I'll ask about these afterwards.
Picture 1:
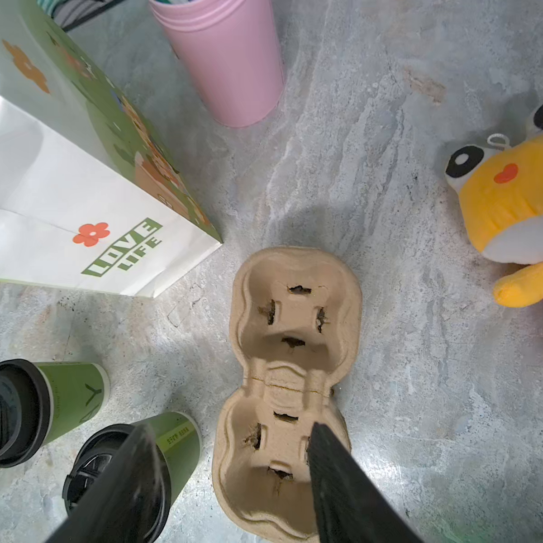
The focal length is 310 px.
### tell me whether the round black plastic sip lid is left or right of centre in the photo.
left

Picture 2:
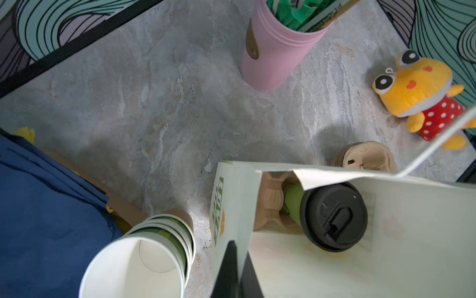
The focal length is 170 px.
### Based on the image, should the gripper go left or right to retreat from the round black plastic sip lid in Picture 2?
left

